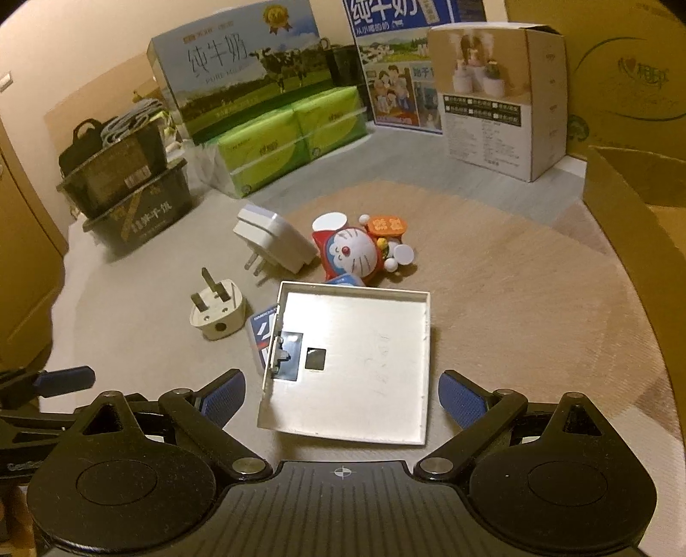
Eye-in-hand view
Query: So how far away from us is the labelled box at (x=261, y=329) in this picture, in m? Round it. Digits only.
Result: 0.20
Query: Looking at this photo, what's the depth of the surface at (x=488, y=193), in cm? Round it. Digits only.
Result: 30
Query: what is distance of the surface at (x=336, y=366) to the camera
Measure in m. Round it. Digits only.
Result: 0.17
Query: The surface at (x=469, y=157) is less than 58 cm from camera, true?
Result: Yep.
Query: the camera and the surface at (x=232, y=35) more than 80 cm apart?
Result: Nope.
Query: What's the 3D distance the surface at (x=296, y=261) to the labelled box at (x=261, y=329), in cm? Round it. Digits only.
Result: 9
